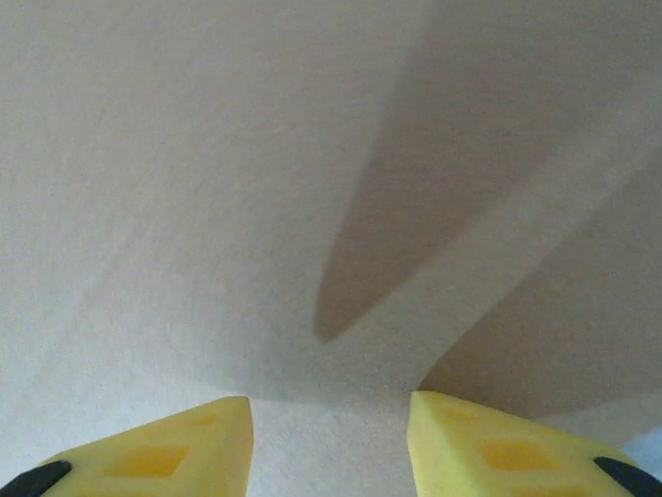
Taking depth into account, point column 353, row 31 and point column 357, row 285 are 4.8 cm apart.
From the viewpoint of this photo, point column 531, row 78 is 7.2 cm away.
The Euclidean distance from point column 531, row 78 to point column 297, row 314 measures 6.4 cm.
Point column 251, row 10 appears at a camera distance of 7.8 cm.
Looking at point column 297, row 314 and point column 11, row 423, what sits nearer the lens is point column 297, row 314.
The distance between the camera and point column 357, row 285 comes out to 9.0 cm.
The distance from point column 448, row 260 to point column 251, row 10 is 5.9 cm.
